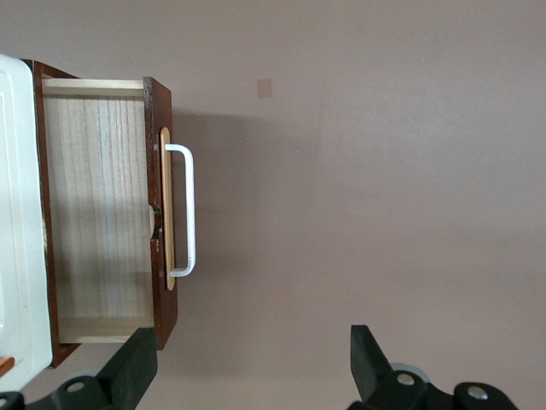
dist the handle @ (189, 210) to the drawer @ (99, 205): 125 millimeters
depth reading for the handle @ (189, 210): 422 millimeters
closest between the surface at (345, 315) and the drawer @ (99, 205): the drawer @ (99, 205)
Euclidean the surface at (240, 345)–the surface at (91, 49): 562 millimeters
